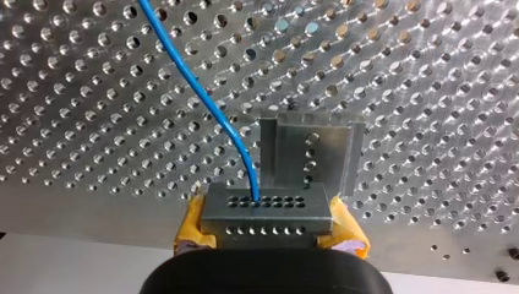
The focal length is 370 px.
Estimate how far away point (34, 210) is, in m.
0.345
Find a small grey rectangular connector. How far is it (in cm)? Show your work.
Pixel: (279, 222)
Edges: (202, 216), (330, 214)
Size in pixels = √((330 - 202)² + (216 - 214)²) = 128 px
Actual size ≈ 4.4 cm
Distance from the camera = focal length × actual size / size in pixels = 370 × 4.4 / 128 = 12.7 cm
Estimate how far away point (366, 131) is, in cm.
28.1
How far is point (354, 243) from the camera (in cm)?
12.2
